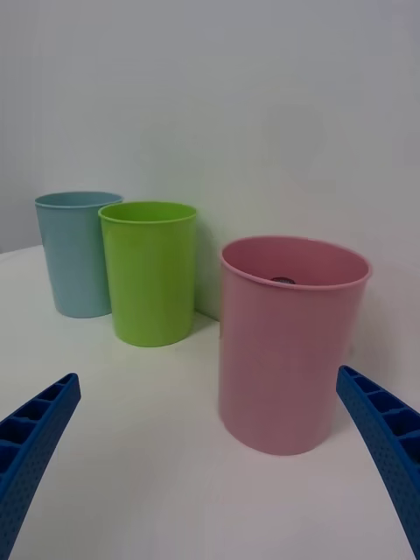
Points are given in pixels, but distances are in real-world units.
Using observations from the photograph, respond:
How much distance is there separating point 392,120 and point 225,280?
0.272 m

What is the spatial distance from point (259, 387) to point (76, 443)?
231mm

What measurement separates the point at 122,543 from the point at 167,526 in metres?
0.043

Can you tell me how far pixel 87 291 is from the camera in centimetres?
65.8

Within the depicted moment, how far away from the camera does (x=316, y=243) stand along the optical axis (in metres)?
0.440

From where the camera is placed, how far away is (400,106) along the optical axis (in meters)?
0.387

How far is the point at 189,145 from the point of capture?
1.966ft

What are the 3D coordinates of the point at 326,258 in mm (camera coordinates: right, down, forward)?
(151, -30, 432)

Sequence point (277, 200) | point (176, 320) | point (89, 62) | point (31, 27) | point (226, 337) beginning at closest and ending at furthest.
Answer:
point (226, 337) → point (277, 200) → point (176, 320) → point (89, 62) → point (31, 27)

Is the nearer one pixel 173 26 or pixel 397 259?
pixel 397 259

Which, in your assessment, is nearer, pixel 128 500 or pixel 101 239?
pixel 128 500

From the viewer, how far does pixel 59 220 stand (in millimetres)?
595

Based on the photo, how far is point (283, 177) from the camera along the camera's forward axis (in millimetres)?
506

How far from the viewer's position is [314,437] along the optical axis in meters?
0.408

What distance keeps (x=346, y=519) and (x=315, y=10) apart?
57.6 cm

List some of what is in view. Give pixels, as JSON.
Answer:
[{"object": "cap", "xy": [283, 281]}]

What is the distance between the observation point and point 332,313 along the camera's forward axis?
32.6 cm

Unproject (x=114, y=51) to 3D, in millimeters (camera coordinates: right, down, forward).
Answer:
(-176, -443, 650)
